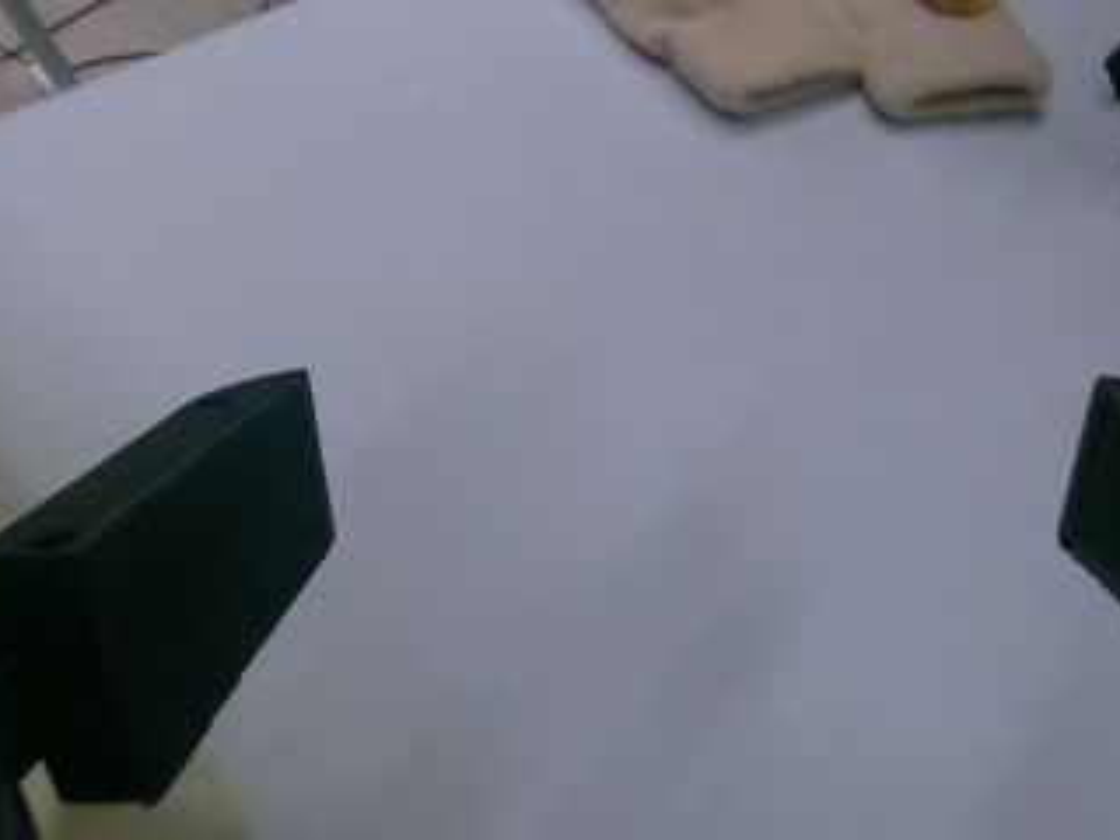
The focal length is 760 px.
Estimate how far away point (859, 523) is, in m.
0.213
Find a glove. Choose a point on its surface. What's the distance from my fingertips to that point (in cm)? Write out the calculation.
Where the fingertips would meet: pixel (681, 387), depth ≈ 10.8 cm
Glove: pixel (757, 54), depth ≈ 32.5 cm
Ahead = object depth − fingertip depth = 32.5 − 10.8 = 21.7 cm
Right of the fingertips ≈ 4.2 cm
Down from the fingertips ≈ -15.3 cm
Straight-line distance = √(ahead² + right² + down²) = √(21.7² + 4.2² + (-15.3)²) = 26.9 cm
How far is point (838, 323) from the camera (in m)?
0.257
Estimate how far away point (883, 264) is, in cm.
27.3
